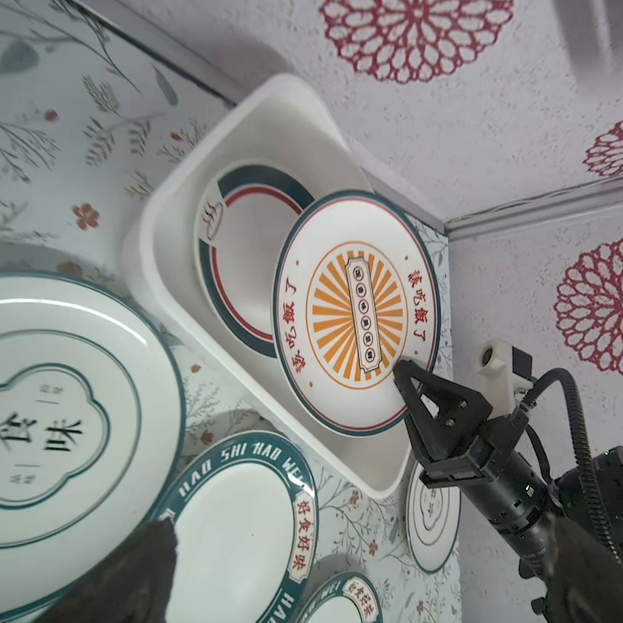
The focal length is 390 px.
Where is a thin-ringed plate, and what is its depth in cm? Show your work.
Location: (254, 202)
Endpoints: (226, 324), (265, 164)
Size in pixels = sqrt((265 - 226)^2 + (324 - 164)^2) = 165 px
Real size: about 14.6 cm
Depth = focal length * real size / size in pixels = 390 * 14.6 / 165 = 34.5 cm
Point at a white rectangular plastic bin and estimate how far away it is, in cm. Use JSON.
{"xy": [281, 127], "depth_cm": 36.1}
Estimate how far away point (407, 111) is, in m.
0.47
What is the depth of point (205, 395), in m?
0.33
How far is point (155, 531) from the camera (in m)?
0.08
